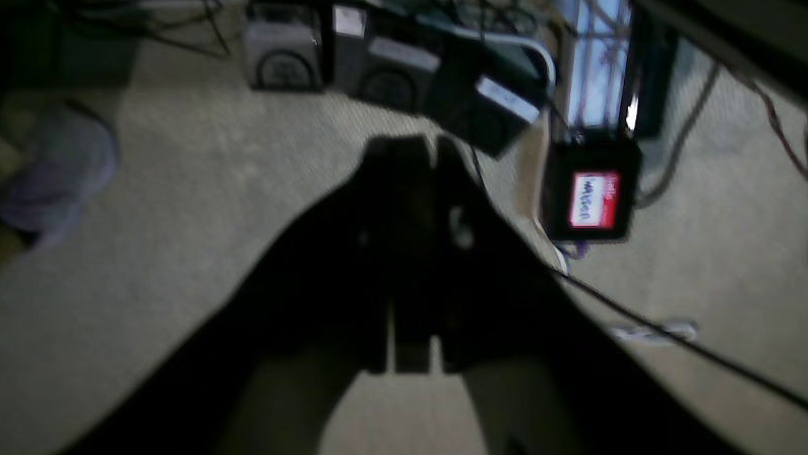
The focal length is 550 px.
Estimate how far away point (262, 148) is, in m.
0.60
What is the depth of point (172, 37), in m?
0.53
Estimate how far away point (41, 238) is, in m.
0.56
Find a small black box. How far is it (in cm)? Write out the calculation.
Pixel: (591, 198)
Edge pixels: (542, 190), (636, 190)
Span in pixels = 636 − 542 = 94 px
Actual span ≈ 9.5 cm
Depth = focal length × actual span ÷ span in pixels = 550 × 9.5 ÷ 94 = 55.6 cm
